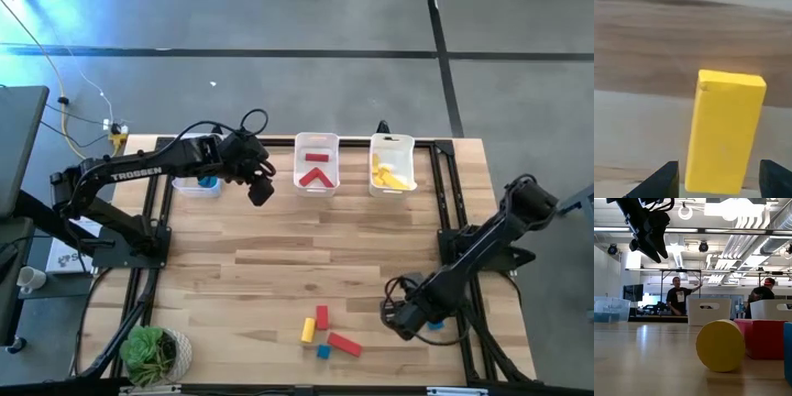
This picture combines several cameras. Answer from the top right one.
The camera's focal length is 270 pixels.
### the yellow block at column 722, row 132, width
Probably around 3 cm.

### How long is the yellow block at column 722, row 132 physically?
Somewhere around 6 cm.

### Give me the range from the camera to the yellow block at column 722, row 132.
The camera is 12 cm from the yellow block at column 722, row 132.

